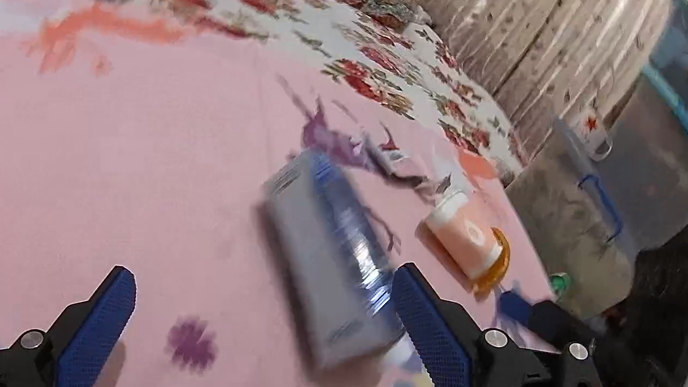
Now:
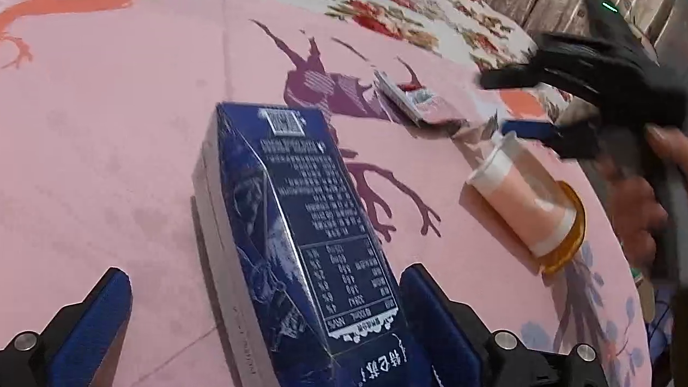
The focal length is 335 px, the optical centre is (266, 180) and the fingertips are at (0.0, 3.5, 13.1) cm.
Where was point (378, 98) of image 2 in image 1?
[363, 153]
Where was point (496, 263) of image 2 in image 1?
[439, 279]
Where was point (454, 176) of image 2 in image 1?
[413, 216]
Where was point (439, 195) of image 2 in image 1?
[401, 228]
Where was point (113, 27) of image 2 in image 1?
[171, 60]
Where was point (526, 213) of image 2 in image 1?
[463, 246]
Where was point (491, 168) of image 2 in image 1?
[439, 212]
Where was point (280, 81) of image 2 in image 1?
[298, 132]
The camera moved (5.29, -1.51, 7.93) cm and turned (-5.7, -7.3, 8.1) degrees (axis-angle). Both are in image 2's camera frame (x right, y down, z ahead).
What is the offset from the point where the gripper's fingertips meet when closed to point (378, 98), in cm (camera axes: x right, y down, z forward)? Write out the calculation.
Same point in image 1: (363, 153)
Lens distortion: too large to triangulate
Estimated depth ≈ 25.7 cm
Right of the camera ≈ 9.1 cm
Down from the camera ≈ -6.7 cm
Offset = (right, down, depth) - fingertips = (9.1, -6.7, 25.7) - (0.0, 3.5, 13.1) = (9.1, -10.2, 12.6) cm
Between the fingers? no
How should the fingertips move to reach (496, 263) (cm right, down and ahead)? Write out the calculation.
Same point in image 1: (439, 279)
Lens distortion: too large to triangulate
Estimated depth ≈ 17.7 cm
Right of the camera ≈ 15.2 cm
Down from the camera ≈ 5.4 cm
Offset = (right, down, depth) - fingertips = (15.2, 5.4, 17.7) - (0.0, 3.5, 13.1) = (15.2, 1.9, 4.6) cm
Between the fingers? no
